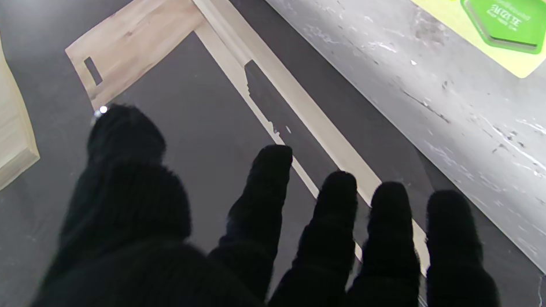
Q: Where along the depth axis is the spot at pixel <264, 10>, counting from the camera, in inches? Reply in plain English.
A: The distance between the lens and the spot at pixel <264, 10> is 24.2 in.
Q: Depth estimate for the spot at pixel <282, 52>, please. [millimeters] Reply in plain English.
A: Relative to the camera, the spot at pixel <282, 52> sits at a depth of 583 mm.
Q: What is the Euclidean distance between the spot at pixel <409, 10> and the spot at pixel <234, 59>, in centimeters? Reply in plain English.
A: Between the spot at pixel <409, 10> and the spot at pixel <234, 59>, the distance is 42.4 cm.
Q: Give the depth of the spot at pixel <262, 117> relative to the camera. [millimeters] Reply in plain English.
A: Looking through the camera, the spot at pixel <262, 117> is about 571 mm away.
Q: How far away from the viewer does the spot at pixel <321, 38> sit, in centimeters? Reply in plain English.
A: The spot at pixel <321, 38> has a depth from the camera of 48.0 cm.
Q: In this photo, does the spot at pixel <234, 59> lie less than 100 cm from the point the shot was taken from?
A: Yes
